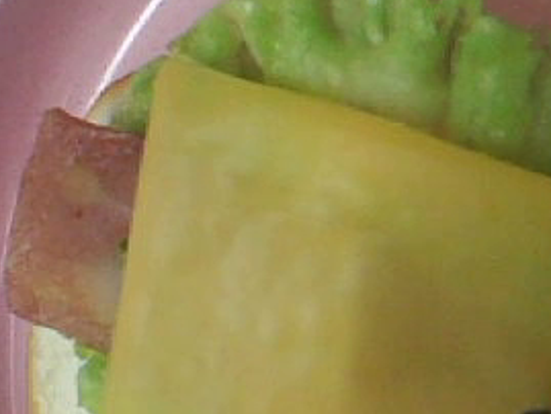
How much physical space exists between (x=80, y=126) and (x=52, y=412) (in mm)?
63

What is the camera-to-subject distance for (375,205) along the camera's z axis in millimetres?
146

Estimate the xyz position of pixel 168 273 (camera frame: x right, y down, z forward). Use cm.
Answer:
(-1.8, 1.1, 17.1)

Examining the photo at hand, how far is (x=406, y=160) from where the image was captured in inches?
5.72

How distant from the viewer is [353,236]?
0.148 meters

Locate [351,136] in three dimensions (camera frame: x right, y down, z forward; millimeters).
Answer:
(11, -10, 151)

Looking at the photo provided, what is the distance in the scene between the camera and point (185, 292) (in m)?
0.169

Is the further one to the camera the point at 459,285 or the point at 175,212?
the point at 175,212

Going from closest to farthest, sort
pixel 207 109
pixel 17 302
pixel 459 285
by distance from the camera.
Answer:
pixel 459 285 < pixel 207 109 < pixel 17 302

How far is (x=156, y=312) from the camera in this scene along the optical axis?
174 mm

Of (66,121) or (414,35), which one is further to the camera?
(66,121)

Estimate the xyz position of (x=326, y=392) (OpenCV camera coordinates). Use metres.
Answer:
(0.008, 0.028, 0.153)

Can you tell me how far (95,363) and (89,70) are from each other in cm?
6.2

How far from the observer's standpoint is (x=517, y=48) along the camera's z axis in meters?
0.146

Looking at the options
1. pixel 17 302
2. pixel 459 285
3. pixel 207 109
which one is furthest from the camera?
pixel 17 302

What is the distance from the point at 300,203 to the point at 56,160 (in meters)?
0.054

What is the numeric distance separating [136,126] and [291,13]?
37 mm

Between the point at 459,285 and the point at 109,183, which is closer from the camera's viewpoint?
the point at 459,285

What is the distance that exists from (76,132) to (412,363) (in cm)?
7.6

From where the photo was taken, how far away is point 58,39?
0.210 m

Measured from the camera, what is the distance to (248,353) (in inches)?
6.35

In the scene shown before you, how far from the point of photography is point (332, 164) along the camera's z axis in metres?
0.151
